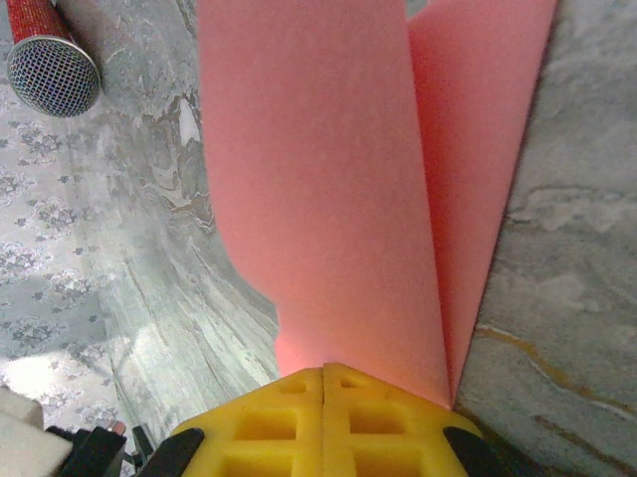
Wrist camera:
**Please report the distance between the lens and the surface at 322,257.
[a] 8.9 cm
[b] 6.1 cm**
[a]

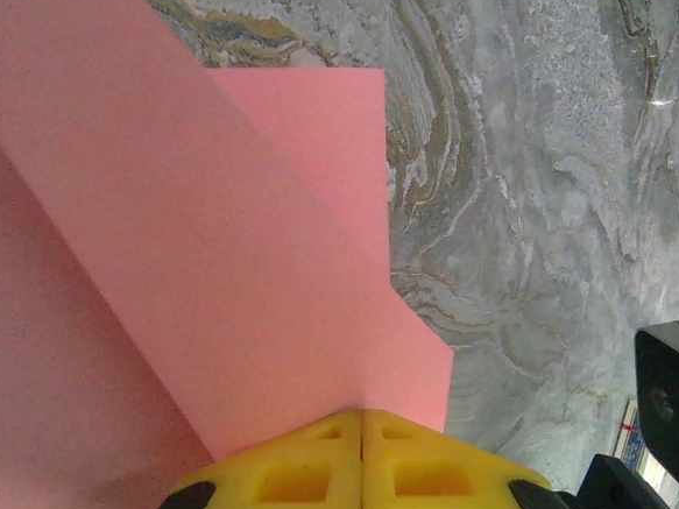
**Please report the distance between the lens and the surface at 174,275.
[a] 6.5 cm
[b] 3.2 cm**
[a]

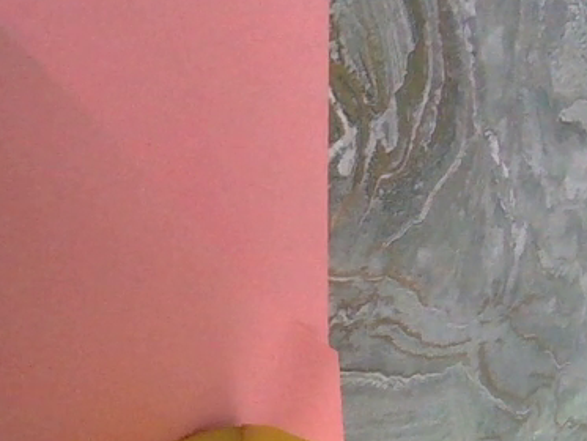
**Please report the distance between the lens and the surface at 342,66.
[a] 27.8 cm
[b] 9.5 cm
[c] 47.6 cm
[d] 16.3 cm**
[b]

